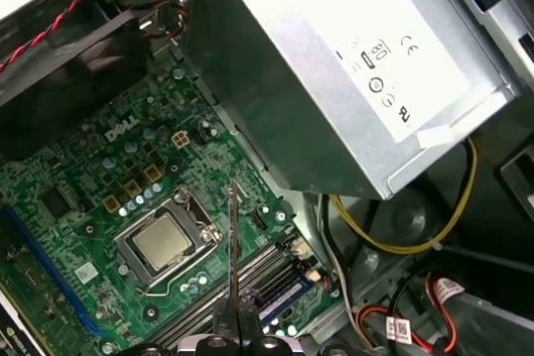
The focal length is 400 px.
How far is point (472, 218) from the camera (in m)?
0.29
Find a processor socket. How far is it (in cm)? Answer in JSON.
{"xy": [158, 245], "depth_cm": 28.7}
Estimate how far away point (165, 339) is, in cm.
28.3
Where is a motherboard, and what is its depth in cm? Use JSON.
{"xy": [85, 247], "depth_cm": 28.7}
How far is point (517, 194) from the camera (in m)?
0.17
